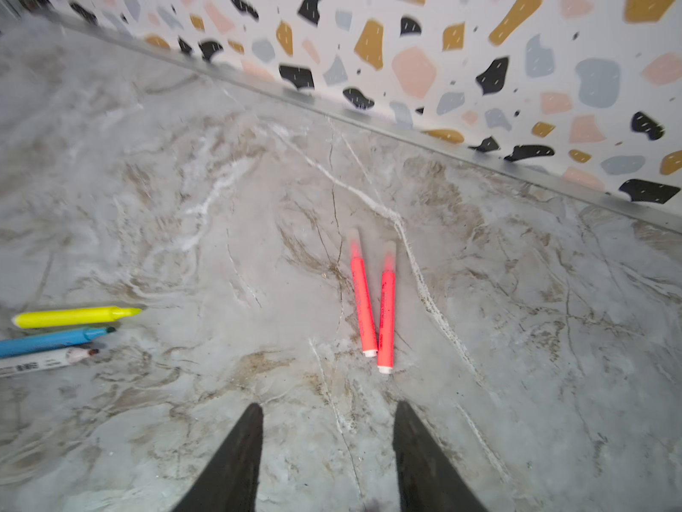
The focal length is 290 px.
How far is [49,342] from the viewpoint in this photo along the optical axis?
27.5 cm

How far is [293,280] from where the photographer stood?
0.324 meters

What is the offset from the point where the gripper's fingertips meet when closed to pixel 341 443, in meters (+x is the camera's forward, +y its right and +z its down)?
(0.176, 0.003, 0.114)

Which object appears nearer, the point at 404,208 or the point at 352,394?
the point at 352,394

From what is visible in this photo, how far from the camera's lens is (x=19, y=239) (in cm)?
32.2

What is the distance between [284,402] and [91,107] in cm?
46.5

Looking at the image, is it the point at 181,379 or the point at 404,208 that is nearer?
the point at 181,379

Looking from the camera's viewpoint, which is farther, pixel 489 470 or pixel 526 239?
pixel 526 239

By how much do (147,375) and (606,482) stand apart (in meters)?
0.444

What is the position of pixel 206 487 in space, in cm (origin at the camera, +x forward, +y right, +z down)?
(6.2, -2.9, 4.7)

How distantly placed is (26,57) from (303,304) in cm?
57.1

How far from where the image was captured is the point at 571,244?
1.177 feet

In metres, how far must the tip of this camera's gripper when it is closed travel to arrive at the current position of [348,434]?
0.209

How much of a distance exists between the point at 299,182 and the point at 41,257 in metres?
0.311

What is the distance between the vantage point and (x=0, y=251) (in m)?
0.316

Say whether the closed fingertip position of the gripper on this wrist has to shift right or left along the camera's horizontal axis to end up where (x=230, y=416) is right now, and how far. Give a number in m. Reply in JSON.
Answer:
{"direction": "left", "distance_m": 0.104}

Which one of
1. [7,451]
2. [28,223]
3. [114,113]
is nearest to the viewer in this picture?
[7,451]

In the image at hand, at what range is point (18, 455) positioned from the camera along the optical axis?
25.1 centimetres

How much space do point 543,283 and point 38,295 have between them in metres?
0.567

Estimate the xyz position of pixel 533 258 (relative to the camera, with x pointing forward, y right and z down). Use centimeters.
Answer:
(34.9, 22.7, 0.2)

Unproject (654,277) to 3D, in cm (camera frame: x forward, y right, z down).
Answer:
(34.9, 36.3, 2.3)

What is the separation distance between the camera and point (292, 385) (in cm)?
28.5

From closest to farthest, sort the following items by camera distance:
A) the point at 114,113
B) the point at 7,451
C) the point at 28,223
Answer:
the point at 7,451 → the point at 28,223 → the point at 114,113

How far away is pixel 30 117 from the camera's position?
38.4 cm

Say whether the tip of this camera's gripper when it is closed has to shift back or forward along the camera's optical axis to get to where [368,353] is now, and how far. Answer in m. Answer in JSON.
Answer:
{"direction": "forward", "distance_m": 0.197}

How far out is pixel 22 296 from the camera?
0.986 ft

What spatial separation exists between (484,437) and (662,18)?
0.377m
